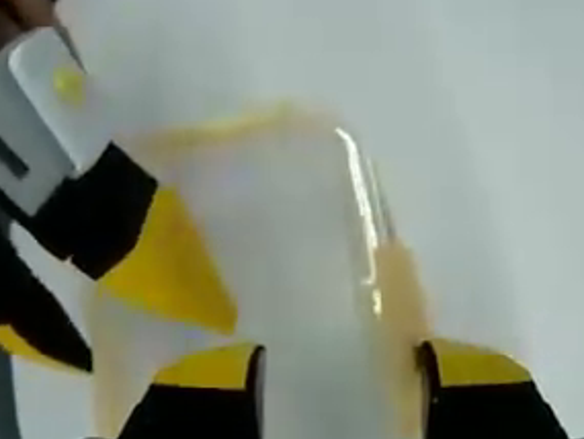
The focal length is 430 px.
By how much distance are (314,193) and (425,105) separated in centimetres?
7.7

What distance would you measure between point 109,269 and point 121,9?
0.998ft

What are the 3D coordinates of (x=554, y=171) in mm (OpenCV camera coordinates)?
(133, -20, 192)

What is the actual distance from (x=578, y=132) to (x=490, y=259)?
0.086 meters

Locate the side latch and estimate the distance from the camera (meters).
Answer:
[398, 286], 0.202 meters

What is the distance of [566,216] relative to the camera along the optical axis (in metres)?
0.185

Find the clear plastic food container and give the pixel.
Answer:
(261, 310)

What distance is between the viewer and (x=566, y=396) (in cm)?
16.4

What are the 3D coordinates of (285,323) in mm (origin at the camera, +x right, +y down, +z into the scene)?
(-4, 52, 214)

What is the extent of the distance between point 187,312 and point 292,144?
142 mm

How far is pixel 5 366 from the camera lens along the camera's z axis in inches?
10.22

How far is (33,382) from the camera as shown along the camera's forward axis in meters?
0.248

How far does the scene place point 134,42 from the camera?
0.982 feet

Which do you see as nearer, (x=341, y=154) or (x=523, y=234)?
(x=523, y=234)

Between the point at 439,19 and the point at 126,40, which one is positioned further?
the point at 126,40

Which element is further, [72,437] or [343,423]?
[72,437]

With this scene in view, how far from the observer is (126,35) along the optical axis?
305mm

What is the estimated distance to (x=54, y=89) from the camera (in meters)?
0.079

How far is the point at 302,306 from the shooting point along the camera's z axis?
213 millimetres
